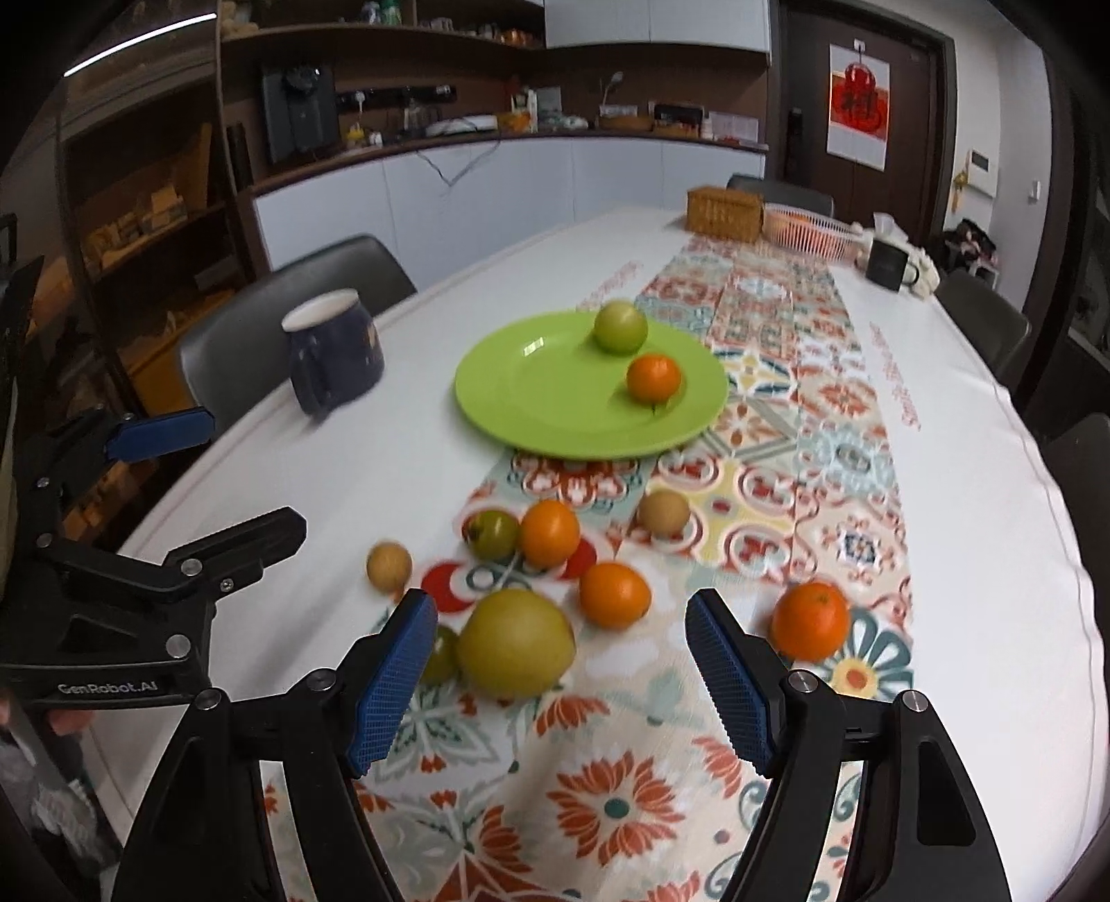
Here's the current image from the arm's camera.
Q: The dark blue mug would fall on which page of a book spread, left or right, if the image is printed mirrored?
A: right
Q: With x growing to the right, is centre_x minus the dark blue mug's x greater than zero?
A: yes
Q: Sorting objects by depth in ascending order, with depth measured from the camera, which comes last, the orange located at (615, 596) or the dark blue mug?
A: the dark blue mug
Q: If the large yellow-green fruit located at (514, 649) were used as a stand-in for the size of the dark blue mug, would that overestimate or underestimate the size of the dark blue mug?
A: underestimate
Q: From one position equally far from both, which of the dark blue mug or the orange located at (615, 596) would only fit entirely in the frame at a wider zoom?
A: the dark blue mug
